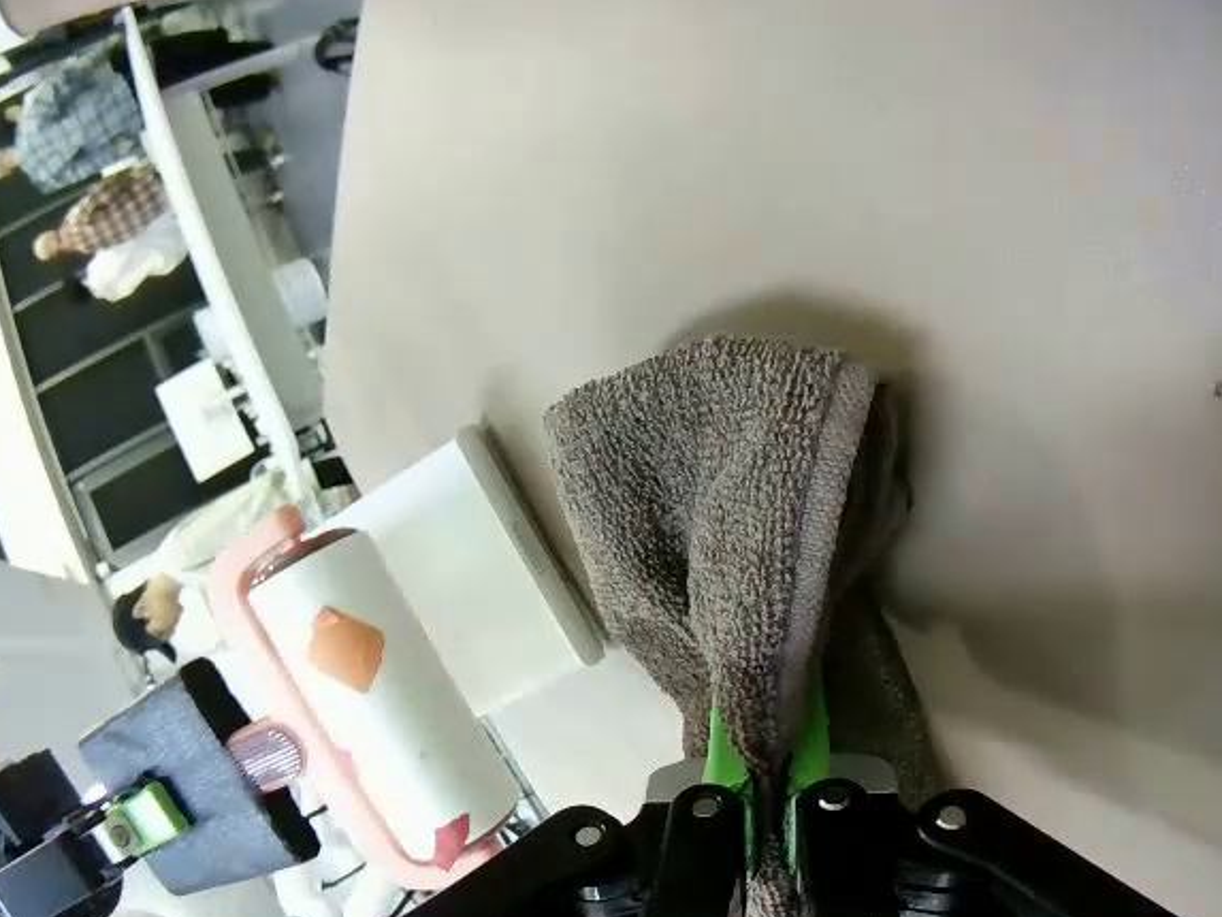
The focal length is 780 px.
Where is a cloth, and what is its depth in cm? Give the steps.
Pixel: (732, 510)
Edges: (704, 339), (782, 767)
Apparent size = √((782 - 704)² + (767 - 339)²) = 435 px
Real size ≈ 7.1 cm
Depth = focal length · real size / apparent size = 780 · 7.1 / 435 = 12.7 cm
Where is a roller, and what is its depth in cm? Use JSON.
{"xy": [357, 670], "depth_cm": 21.6}
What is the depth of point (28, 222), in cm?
421.1
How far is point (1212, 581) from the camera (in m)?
0.078
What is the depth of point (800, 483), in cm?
11.1
